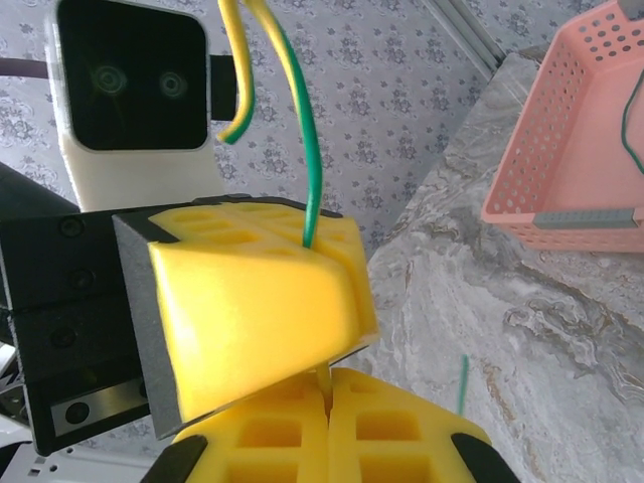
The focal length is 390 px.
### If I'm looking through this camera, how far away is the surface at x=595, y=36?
~47.1 centimetres.

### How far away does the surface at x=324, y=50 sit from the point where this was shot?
~65.7 centimetres.

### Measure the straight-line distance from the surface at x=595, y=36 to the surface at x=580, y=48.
~1.8 centimetres.

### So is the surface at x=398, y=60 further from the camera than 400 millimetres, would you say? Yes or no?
Yes.

